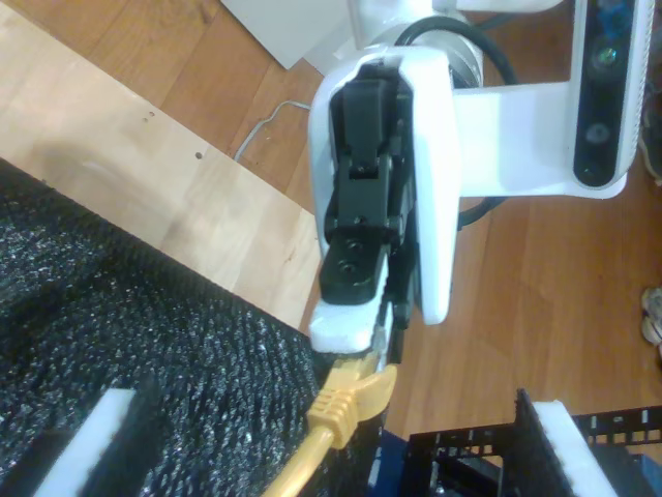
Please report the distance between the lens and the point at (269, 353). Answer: 55.0 cm.
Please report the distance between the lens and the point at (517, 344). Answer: 215.6 cm.
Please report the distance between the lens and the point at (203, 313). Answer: 52.1 cm.
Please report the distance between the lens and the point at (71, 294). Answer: 46.2 cm.
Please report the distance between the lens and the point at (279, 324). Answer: 56.7 cm.
